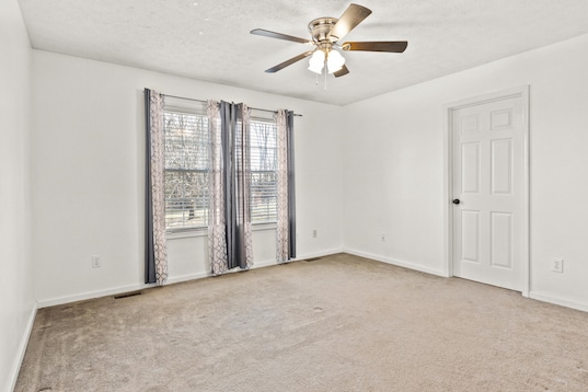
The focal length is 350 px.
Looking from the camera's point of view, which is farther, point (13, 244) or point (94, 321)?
point (94, 321)

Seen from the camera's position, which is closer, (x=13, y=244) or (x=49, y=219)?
(x=13, y=244)

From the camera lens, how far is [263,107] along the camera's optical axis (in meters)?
5.03

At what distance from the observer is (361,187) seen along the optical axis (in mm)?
5585

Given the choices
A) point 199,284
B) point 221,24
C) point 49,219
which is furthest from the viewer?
point 199,284

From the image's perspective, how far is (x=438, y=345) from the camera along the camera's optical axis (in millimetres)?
2571

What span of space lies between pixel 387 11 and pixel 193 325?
9.92 ft

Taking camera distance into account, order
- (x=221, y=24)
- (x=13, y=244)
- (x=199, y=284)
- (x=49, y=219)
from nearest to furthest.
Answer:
(x=13, y=244)
(x=221, y=24)
(x=49, y=219)
(x=199, y=284)

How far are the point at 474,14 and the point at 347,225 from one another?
3.73m

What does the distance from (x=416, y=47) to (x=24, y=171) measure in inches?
146

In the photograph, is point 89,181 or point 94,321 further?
point 89,181

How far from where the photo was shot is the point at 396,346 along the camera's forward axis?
2.57 m

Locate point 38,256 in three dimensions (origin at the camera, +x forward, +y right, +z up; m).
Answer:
(3.47, -2.50, -0.60)

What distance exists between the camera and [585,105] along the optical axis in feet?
10.3

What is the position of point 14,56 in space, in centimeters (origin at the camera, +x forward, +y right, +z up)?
(241, -192, 96)

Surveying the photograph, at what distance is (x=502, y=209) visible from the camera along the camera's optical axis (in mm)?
3899

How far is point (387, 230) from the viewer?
17.0ft

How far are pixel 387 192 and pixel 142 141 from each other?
3.38 meters

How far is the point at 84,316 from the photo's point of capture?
322 cm

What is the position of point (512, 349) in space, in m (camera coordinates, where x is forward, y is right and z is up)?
(2.48, 1.56, -1.09)

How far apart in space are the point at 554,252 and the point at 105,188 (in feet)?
15.3

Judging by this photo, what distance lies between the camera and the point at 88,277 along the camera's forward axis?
374 cm

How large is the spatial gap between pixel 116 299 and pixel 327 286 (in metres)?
2.28
